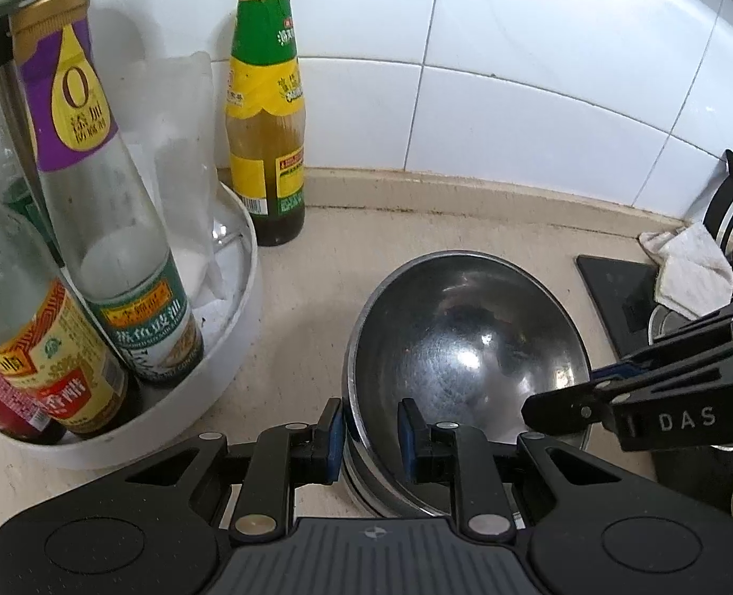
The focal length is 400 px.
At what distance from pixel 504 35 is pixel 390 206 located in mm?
222

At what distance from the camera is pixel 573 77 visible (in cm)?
31.9

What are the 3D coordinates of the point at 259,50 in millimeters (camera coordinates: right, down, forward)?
(-77, -177, 234)

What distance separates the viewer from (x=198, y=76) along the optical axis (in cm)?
18.0

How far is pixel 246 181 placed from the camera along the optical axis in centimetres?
31.4

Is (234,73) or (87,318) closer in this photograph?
(87,318)

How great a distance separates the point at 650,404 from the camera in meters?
0.08

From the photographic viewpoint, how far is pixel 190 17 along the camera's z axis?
0.26m

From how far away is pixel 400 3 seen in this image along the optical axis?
0.27 m

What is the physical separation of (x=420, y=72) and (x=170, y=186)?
0.24m

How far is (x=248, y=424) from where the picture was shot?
257mm

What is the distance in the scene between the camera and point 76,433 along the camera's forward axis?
18.8 centimetres

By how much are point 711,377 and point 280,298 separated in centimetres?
31.1

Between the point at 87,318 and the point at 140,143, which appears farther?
the point at 140,143

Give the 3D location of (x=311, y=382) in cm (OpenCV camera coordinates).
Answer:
(-4.1, 6.3, 28.5)

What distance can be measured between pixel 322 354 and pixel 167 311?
131 mm

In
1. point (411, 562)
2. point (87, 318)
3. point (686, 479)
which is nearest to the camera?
point (411, 562)

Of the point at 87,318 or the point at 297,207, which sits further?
the point at 297,207

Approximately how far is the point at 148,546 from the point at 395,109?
0.39 meters

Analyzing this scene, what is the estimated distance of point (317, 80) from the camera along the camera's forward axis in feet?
1.07

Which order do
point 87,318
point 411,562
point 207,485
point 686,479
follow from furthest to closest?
1. point 686,479
2. point 87,318
3. point 207,485
4. point 411,562

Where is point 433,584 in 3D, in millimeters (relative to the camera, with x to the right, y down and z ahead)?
(9, 40, 44)

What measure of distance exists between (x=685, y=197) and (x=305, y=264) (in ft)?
1.76
